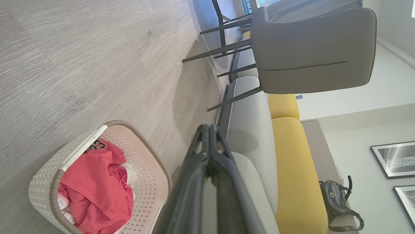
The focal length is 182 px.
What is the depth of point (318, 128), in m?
2.388
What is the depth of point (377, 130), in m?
2.279
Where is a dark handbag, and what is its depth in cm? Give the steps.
Position in the image: (336, 200)
Edge pixels: (337, 183), (347, 231)
Size in pixels = √((347 - 337)² + (231 - 183)²) = 49 px
Real size ≈ 40.4 cm
Depth = focal length · real size / size in pixels = 182 · 40.4 / 49 = 150.1 cm
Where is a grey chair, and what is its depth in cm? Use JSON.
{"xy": [311, 48], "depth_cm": 86.4}
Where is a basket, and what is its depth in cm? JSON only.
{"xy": [42, 188], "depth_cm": 30.5}
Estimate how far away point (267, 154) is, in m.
1.207
